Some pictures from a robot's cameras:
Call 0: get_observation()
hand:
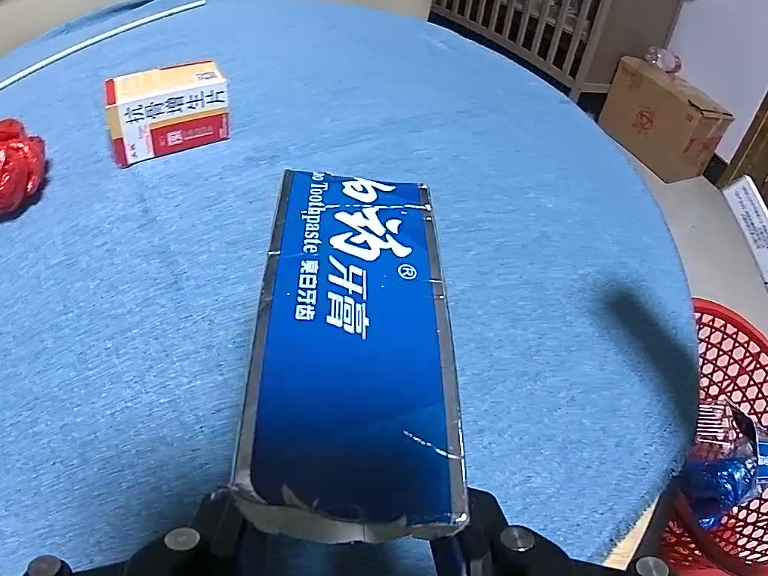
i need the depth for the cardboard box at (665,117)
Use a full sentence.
The distance between the camera and the cardboard box at (665,117) comes out to 139.2 centimeters.

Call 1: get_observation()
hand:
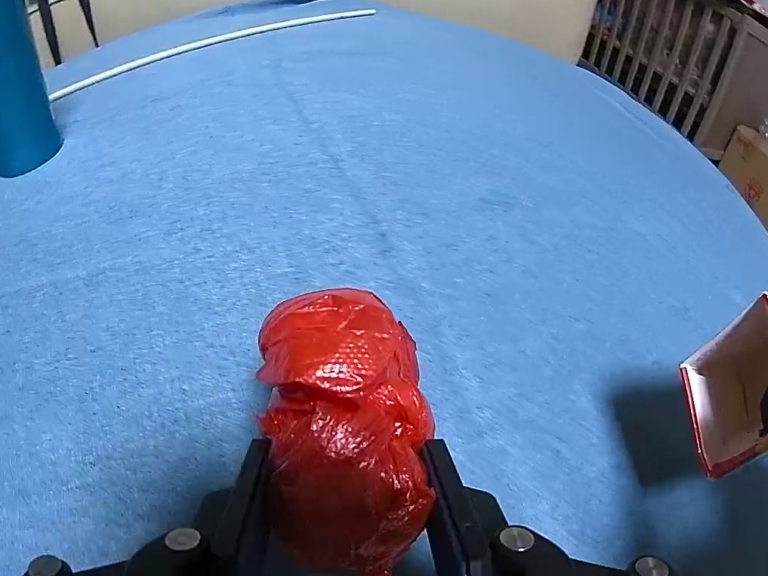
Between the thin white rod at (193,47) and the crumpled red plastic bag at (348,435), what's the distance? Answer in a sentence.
From the thin white rod at (193,47) to the crumpled red plastic bag at (348,435) it is 52.6 centimeters.

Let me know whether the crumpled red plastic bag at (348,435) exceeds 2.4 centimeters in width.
yes

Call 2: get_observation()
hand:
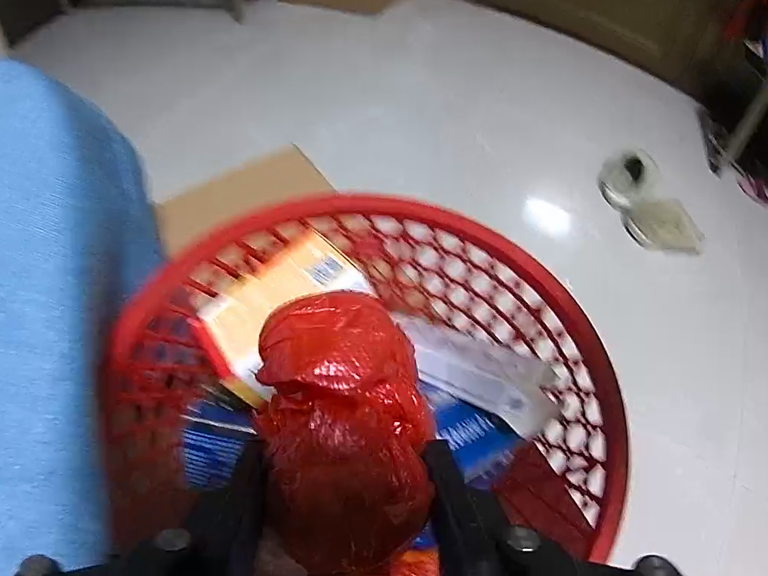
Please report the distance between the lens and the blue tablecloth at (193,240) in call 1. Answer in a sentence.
The scene depth at the blue tablecloth at (193,240) in call 1 is 24.2 centimeters.

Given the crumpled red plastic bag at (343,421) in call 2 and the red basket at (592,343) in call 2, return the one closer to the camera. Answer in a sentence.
Looking at the crumpled red plastic bag at (343,421) in call 2 and the red basket at (592,343) in call 2, the camera sits closer to the crumpled red plastic bag.

